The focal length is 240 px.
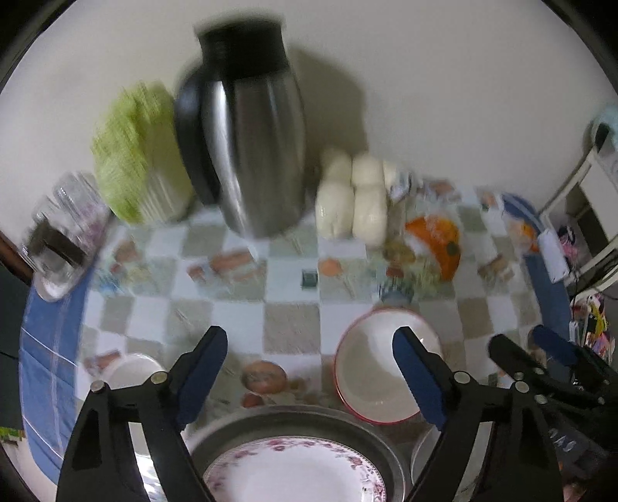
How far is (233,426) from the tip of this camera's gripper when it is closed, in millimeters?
130

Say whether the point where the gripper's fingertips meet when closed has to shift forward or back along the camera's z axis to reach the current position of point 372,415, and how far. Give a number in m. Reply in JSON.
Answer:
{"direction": "forward", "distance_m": 0.050}

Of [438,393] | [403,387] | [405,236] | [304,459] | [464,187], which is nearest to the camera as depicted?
[438,393]

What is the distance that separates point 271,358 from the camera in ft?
0.82

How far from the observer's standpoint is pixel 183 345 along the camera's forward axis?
24.8 cm

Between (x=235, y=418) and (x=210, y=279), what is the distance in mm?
180

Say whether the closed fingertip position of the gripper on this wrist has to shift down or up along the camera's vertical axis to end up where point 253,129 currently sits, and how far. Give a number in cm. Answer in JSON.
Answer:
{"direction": "up", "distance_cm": 16.4}

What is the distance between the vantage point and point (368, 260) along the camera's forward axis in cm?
31.1

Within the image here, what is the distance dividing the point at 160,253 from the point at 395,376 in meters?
0.36

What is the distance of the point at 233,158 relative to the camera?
0.21m

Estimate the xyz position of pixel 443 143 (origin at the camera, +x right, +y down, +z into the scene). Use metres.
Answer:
(0.237, -0.212, 0.325)

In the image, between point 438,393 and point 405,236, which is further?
point 405,236

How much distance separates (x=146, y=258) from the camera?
301 millimetres

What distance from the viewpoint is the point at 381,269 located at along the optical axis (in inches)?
12.03

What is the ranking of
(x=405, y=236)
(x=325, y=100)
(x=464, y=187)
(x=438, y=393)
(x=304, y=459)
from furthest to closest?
(x=464, y=187), (x=405, y=236), (x=325, y=100), (x=304, y=459), (x=438, y=393)

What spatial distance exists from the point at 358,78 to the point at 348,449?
1.403 feet

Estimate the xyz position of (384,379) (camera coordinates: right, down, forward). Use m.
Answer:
(0.088, 0.132, 0.242)

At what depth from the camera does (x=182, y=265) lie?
0.30 meters

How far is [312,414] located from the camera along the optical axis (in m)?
0.18

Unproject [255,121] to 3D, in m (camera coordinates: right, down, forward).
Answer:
(-0.049, -0.134, 0.188)

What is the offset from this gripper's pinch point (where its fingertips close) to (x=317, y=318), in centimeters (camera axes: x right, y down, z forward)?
(1.2, 2.7, 14.3)

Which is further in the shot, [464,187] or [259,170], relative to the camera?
[464,187]

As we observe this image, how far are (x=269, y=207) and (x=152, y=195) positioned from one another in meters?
0.16

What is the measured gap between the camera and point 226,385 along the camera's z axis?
0.23 metres

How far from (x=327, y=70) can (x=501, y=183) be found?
1.449 feet

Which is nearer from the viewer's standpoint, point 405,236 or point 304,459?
point 304,459

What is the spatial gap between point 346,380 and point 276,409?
0.10 meters
